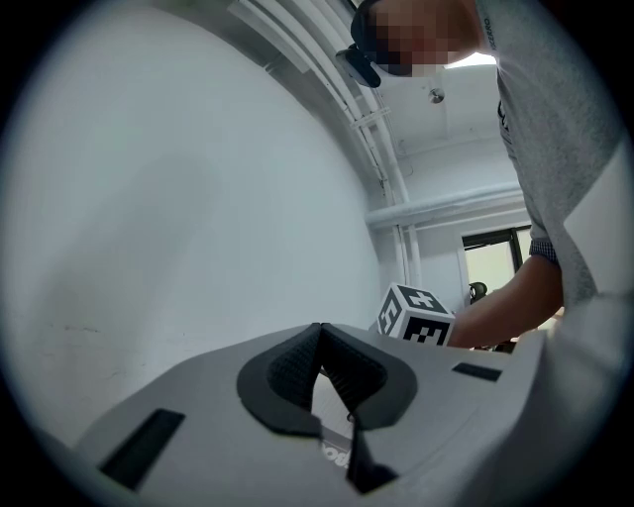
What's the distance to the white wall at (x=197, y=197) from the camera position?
14.4 inches
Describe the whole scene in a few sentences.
The camera looks past a pair of dark fingers on a grey body into a room with pale walls and white pipes running overhead. A person in a grey top and a dark cap leans in on the right, with their face blurred out. Near their forearm is a cube with black and white marker patterns, and a window or doorway is visible in the background.
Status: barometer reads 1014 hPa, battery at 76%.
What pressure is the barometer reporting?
1014 hPa
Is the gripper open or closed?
The gripper looks closed, with its fingertips meeting.
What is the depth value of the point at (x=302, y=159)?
34.1 inches
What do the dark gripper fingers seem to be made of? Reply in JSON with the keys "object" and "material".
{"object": "gripper fingers", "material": "black rubber or plastic"}
